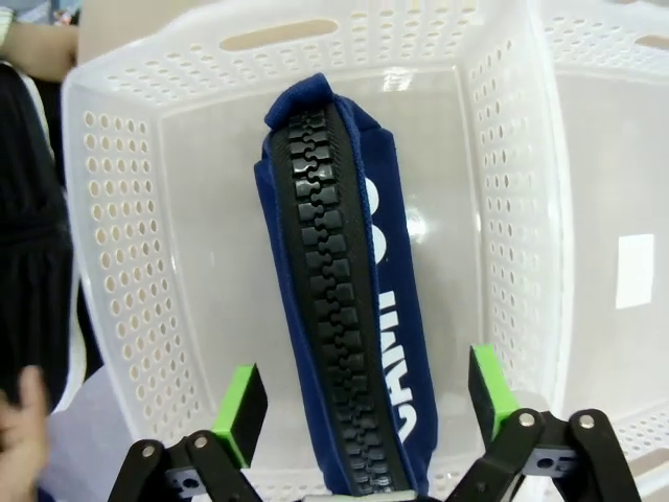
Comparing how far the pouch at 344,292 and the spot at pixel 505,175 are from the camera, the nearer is the pouch at 344,292.
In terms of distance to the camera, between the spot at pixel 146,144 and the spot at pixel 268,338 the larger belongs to the spot at pixel 268,338.
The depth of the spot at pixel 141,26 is 0.19m.
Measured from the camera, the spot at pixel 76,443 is 1.41m away.
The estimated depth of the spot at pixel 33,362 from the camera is 0.23m.
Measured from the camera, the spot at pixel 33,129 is 0.23m away.
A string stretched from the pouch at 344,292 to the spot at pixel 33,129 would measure 0.30m.
